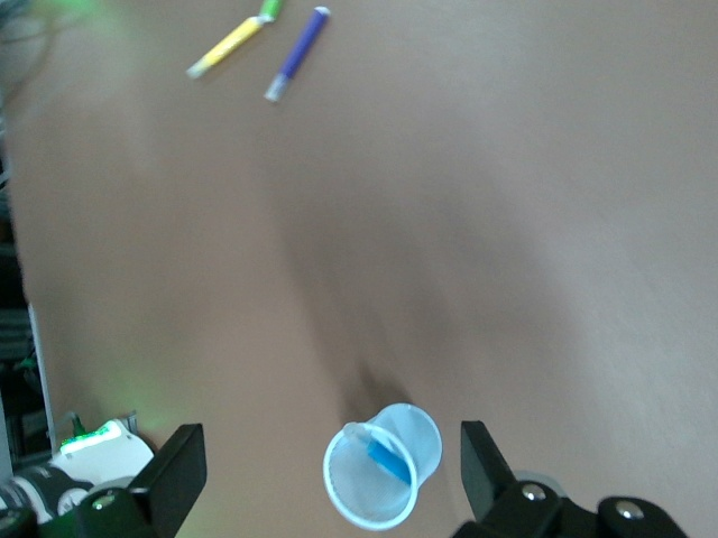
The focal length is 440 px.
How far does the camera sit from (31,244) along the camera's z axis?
2.590 feet

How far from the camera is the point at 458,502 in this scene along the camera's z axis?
43.7 centimetres

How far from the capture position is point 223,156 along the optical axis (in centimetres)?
61.0

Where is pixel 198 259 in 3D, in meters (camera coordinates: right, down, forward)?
(-0.231, -0.016, 0.613)

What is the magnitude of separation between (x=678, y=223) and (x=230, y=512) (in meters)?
0.596

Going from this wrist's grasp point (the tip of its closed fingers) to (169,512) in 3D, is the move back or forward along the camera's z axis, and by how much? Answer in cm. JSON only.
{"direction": "back", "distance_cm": 4.2}

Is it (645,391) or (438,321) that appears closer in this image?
(645,391)

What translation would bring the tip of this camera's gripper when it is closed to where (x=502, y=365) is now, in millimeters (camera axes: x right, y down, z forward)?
(150, 35, 267)

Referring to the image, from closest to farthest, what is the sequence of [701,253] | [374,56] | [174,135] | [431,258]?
[701,253] → [431,258] → [374,56] → [174,135]

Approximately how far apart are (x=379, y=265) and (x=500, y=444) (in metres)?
0.224

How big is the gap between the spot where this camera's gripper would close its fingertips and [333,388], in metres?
0.352

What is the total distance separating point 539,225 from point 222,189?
41.5 centimetres

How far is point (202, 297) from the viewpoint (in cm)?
60.4

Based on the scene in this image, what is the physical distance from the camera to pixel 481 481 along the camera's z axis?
0.121 metres

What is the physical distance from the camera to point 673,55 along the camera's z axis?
0.392 meters

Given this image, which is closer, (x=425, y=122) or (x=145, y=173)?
(x=425, y=122)

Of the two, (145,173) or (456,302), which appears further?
(145,173)

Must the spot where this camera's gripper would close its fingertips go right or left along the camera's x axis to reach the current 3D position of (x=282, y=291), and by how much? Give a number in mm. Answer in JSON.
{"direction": "left", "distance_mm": 89}

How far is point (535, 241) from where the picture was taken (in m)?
0.428

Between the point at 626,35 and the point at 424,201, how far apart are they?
0.245 metres

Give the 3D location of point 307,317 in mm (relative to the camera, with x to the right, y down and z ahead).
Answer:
(-65, 57, 529)

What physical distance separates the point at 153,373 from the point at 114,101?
0.460m

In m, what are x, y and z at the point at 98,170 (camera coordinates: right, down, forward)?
(-0.445, -0.169, 0.726)

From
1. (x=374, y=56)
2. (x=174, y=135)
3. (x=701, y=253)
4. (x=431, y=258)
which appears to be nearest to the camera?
(x=701, y=253)

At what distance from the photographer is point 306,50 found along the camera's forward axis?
0.562 metres

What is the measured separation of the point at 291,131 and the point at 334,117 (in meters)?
0.065

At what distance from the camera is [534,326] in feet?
1.380
